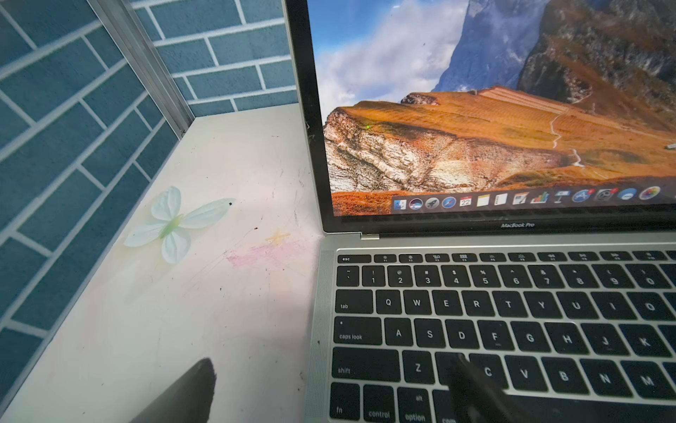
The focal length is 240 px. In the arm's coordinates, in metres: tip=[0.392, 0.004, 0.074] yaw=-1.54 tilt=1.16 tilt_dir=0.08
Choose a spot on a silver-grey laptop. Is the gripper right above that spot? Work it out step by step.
Silver-grey laptop: at (489, 116)
Where the gripper would land: (341, 383)
Gap right in the picture ~ 0.093 m
Gap up in the picture ~ 0.107 m
Picture right, in the arm's axes = (cos(yaw), sin(yaw)) = (cos(-1.54), sin(-1.54)) = (0.031, -1.000)
Picture up, in the arm's axes = (-sin(yaw), cos(yaw)) = (1.000, 0.031)
Move = gap right * picture right + gap up * picture up = 0.093 * (0.031, -1.000) + 0.107 * (1.000, 0.031) = (0.110, -0.090) m
Goal = tip + move = (0.392, 0.004) + (0.110, -0.090) = (0.502, -0.086) m
Distance to move = sqrt(0.110**2 + (-0.090)**2) = 0.142 m
Lined up (within 0.02 m)? 0.142 >= 0.02, so no
